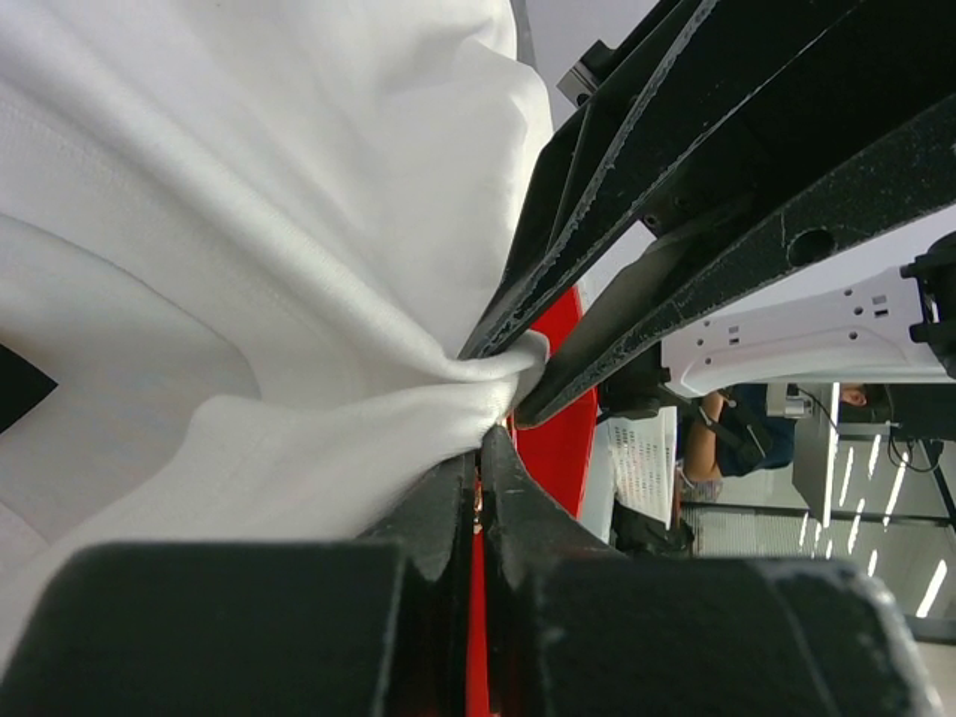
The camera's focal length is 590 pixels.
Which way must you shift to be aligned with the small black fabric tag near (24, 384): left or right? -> left
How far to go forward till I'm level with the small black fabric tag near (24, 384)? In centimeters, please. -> 0.8 cm or so.
